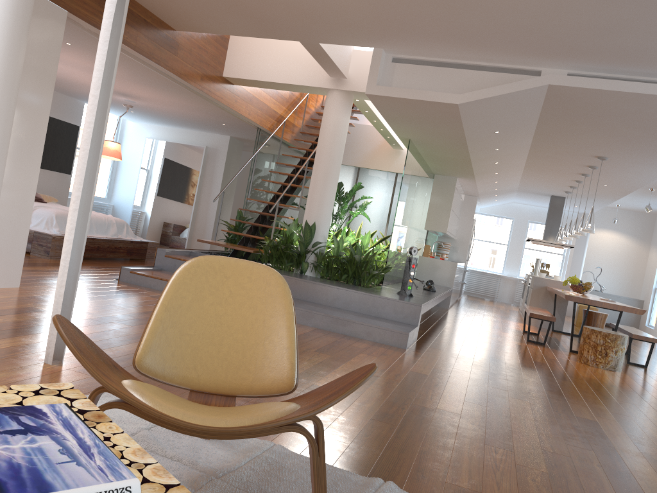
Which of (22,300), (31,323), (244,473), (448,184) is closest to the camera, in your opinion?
(244,473)

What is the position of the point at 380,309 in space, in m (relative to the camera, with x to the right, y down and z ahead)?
(0.53, 0.65, 5.81)

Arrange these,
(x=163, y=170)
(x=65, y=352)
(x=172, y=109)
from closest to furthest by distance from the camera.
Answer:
(x=65, y=352) < (x=172, y=109) < (x=163, y=170)

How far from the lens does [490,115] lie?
572 centimetres

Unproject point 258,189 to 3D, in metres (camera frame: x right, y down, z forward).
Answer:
(-1.02, -0.83, 8.33)

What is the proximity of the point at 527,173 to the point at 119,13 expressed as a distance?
26.6 feet

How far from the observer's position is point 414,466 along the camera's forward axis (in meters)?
2.40

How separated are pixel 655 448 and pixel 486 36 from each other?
3.23 m

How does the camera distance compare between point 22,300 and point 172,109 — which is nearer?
point 22,300

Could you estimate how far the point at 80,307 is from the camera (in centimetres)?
433

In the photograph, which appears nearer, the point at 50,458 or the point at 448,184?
the point at 50,458

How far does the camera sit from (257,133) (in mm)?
8662

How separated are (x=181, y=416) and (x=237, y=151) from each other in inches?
390

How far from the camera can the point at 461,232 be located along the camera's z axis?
1227 cm

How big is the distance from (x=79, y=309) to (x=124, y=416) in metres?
2.16

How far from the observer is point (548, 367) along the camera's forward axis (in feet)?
18.4

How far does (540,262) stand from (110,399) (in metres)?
10.3

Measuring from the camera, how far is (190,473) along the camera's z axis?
1.92 meters

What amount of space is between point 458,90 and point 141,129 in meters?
7.67

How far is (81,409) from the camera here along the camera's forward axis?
987 millimetres

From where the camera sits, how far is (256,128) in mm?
8685

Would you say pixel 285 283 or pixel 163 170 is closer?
pixel 285 283

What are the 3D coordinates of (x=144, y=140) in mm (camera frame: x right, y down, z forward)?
(-3592, -2075, 11118)
